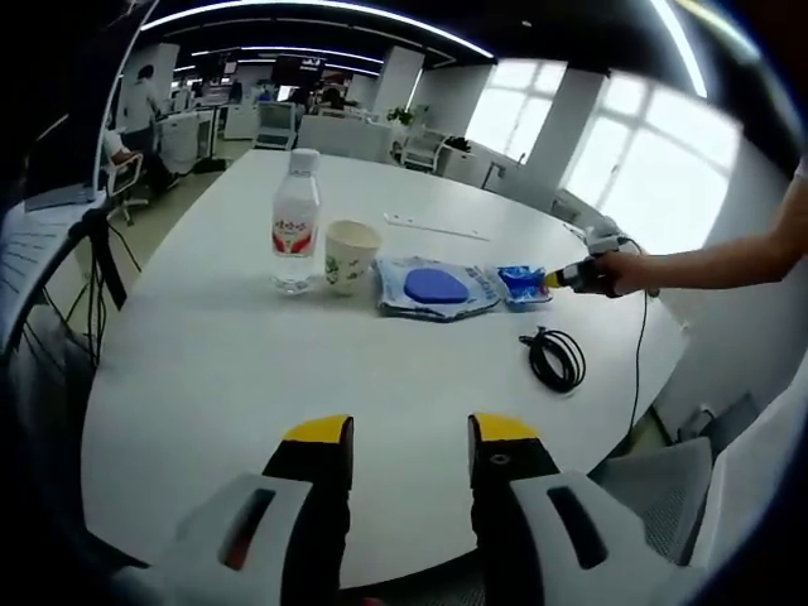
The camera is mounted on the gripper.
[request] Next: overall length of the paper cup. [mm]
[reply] 91 mm.
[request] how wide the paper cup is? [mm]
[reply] 58 mm.
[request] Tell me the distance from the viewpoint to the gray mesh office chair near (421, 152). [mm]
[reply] 3049 mm.
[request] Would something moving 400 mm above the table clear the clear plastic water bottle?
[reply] Yep.
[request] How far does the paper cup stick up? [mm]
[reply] 80 mm.
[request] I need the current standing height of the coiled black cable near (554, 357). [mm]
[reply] 21 mm.
